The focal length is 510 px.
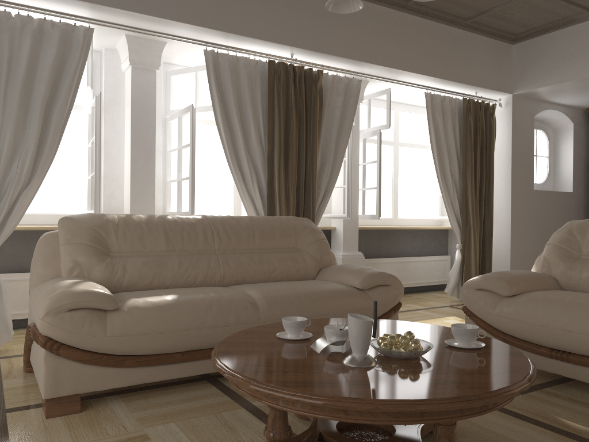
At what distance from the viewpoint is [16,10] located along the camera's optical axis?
11.6 feet

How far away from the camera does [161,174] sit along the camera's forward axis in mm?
4567

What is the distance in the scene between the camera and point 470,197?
5446 mm

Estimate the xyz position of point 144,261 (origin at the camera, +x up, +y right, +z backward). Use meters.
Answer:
(-0.23, -0.86, -2.93)

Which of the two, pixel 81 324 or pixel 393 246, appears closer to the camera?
pixel 81 324

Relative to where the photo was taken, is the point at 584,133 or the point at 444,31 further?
the point at 584,133

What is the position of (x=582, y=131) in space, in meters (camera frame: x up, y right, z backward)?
(1.13, 3.66, -6.47)

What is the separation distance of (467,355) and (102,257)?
6.50ft

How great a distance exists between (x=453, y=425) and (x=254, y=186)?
2.93 meters

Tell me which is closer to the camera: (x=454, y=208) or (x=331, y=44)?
(x=331, y=44)

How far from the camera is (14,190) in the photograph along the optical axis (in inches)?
131

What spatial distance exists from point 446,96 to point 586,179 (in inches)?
98.9

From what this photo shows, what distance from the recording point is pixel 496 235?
590cm

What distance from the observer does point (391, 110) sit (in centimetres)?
615

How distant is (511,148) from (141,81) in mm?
4028

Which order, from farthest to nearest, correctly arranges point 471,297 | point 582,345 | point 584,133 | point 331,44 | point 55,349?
point 584,133 → point 331,44 → point 471,297 → point 582,345 → point 55,349

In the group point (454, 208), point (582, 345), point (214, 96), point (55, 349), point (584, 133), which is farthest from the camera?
point (584, 133)

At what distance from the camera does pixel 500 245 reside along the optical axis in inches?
230

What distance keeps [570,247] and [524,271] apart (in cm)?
33

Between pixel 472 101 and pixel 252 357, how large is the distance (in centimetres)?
465

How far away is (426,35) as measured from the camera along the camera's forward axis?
502 centimetres

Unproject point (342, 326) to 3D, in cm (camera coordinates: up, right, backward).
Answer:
(-39, 18, -191)

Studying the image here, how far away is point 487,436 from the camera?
2.07 meters
